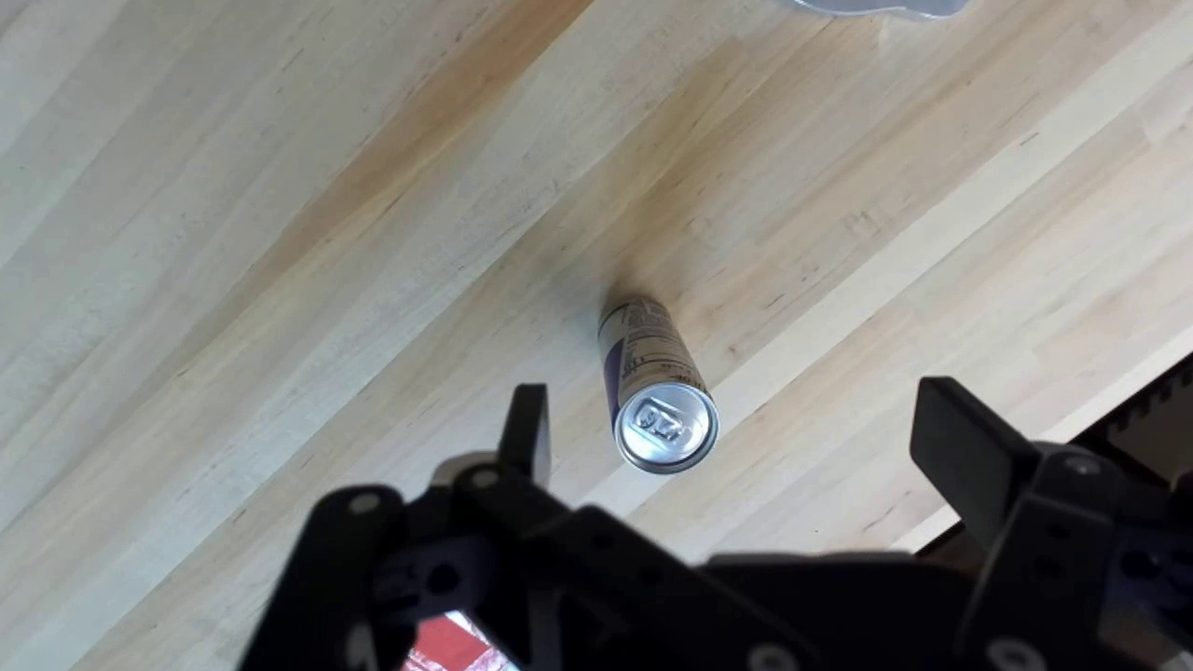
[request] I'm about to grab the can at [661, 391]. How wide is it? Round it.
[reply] 5 cm
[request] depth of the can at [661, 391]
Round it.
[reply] 33 cm
